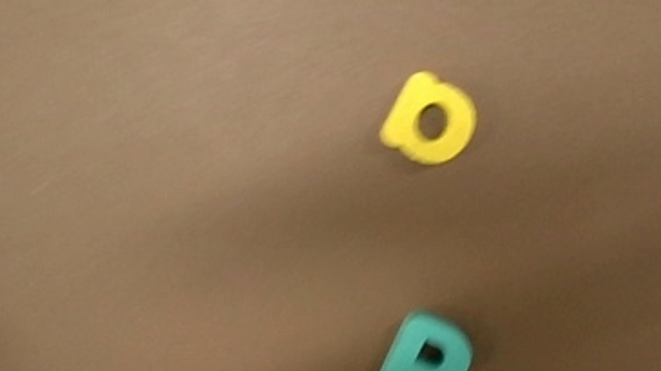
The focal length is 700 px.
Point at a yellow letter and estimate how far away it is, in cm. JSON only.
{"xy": [422, 93], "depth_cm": 21.3}
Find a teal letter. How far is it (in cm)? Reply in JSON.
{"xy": [430, 355], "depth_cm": 23.9}
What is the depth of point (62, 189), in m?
0.225
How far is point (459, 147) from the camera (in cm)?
21.7
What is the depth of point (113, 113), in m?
0.220
